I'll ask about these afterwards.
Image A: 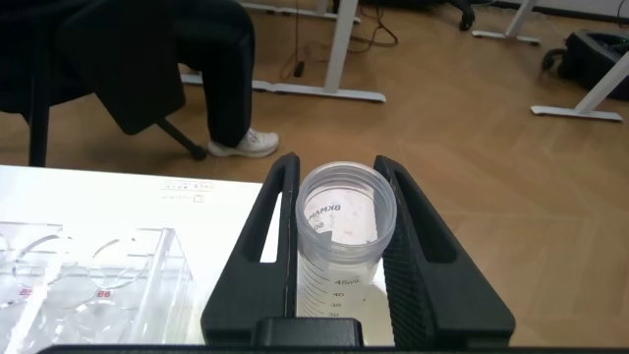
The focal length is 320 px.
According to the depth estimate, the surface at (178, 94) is 0.9 meters from the camera.
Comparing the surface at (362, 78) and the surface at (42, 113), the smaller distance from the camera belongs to the surface at (42, 113).
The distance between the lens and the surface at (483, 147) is 1.5 meters.
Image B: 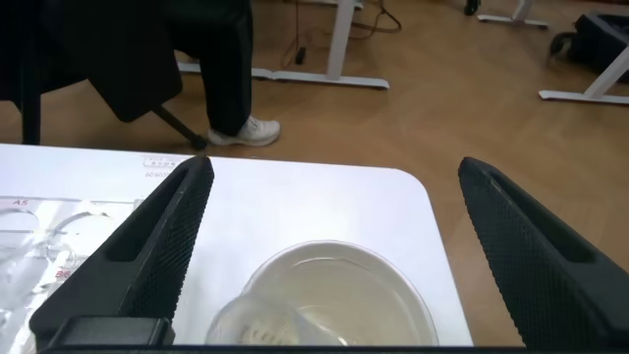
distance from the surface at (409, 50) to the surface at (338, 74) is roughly 0.6 meters
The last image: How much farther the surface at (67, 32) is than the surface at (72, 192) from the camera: 0.4 meters.
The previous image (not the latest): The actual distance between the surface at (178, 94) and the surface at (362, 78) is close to 1.1 meters.
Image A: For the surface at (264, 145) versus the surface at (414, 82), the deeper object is the surface at (414, 82).
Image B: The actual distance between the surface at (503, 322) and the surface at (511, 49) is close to 1.8 meters.
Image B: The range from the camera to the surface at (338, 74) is 1.5 meters.
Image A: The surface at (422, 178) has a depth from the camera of 1.3 meters.
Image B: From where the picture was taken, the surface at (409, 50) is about 1.9 meters away.
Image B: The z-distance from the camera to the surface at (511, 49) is 2.0 meters.
